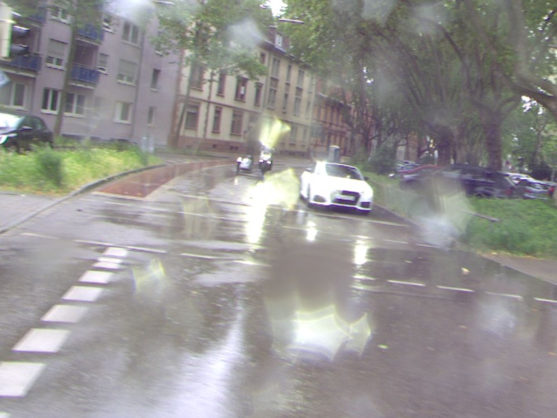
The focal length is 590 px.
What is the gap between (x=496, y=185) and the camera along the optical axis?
2132 centimetres

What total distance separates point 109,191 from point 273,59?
53502 millimetres

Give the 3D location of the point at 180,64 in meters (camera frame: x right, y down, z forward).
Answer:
(-6.57, -9.68, 42.32)

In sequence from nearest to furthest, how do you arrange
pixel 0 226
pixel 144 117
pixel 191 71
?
pixel 0 226 → pixel 191 71 → pixel 144 117

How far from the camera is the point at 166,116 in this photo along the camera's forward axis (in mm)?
49647

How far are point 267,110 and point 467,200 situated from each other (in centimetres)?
4986

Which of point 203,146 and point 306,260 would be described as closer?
point 306,260

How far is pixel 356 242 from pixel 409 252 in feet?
3.61

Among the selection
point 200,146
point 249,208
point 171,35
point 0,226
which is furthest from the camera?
point 200,146

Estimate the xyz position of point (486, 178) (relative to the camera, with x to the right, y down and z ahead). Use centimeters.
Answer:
(788, -109, 2147)

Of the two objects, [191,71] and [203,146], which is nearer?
[191,71]

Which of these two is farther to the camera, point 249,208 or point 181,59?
point 181,59

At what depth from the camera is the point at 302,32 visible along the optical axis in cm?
4495

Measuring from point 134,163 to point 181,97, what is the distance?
97.7ft

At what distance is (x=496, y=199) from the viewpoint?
17.4 m

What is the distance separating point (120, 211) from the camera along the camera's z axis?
38.2ft

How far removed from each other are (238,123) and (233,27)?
2169 cm

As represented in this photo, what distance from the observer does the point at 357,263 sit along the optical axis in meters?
9.04

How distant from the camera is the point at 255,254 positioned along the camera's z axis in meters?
8.95

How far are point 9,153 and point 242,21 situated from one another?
34.3 metres

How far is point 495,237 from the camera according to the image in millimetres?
12034

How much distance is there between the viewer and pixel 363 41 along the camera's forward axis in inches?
1410

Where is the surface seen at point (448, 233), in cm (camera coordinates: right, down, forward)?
(403, 59, 1361)
